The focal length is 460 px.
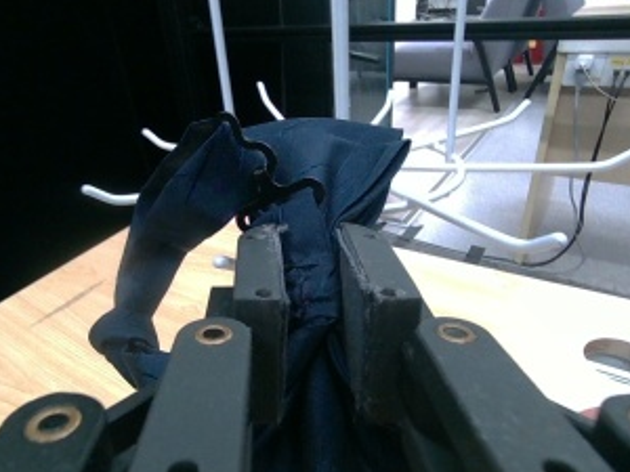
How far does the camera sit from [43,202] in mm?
1105

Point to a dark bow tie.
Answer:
[290,187]

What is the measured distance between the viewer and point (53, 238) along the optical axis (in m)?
1.156

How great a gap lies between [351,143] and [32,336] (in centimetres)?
42.6

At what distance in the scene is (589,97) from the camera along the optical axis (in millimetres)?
1243

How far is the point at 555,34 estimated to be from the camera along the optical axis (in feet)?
2.953

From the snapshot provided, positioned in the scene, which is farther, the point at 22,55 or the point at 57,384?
the point at 22,55

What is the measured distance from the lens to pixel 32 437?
0.051 m

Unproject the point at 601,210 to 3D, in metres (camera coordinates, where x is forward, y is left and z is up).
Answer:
(1.827, -1.078, 0.095)

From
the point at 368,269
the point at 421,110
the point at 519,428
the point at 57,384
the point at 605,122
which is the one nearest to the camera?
the point at 519,428

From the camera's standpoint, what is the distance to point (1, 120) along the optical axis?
97.4cm

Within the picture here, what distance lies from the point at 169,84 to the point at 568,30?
1.054 m

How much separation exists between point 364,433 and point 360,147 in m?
0.068

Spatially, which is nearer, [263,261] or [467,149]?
[263,261]

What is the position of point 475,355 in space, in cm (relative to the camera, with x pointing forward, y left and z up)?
(6.6, -2.2, -1.7)

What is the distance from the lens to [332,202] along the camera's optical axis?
0.111m

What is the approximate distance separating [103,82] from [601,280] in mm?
1573

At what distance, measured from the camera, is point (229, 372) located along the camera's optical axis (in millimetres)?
60
